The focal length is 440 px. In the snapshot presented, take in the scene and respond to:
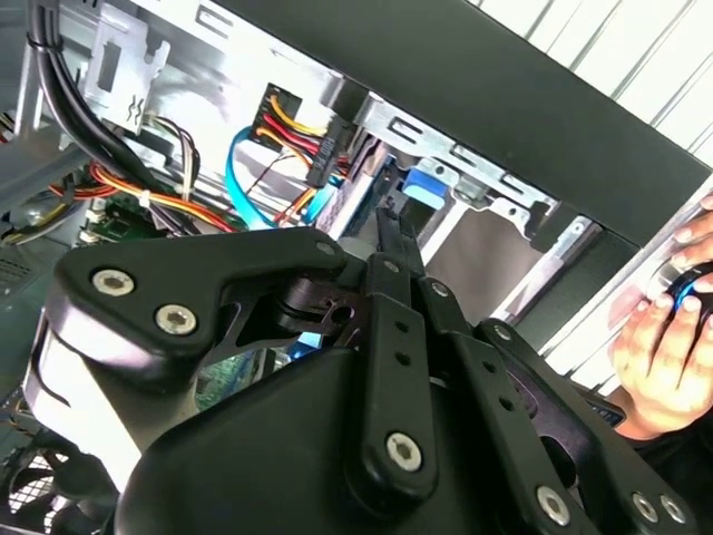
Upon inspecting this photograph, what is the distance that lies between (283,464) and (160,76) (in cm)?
30.6

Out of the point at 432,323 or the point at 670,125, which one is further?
the point at 670,125

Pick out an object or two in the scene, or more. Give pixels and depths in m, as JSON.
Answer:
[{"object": "disk", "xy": [423, 187], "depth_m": 0.168}]

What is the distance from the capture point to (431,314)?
0.114 metres

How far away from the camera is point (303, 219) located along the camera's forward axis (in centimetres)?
27.2

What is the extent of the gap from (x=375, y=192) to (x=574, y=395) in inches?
4.38

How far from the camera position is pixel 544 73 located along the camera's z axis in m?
0.137

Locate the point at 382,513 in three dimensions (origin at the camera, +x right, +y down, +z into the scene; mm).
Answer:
(4, 35, 61)

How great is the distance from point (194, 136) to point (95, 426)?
286 millimetres

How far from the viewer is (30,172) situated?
0.759ft

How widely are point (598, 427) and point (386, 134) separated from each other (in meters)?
0.107

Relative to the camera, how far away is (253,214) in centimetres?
15.8

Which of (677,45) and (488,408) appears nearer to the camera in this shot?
(488,408)

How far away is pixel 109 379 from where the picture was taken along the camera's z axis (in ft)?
0.229

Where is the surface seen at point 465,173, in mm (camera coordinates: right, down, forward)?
(42, -35, 168)

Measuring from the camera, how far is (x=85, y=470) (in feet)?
1.132

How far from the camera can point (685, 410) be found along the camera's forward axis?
396 millimetres

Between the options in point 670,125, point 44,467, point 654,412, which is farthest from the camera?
point 654,412
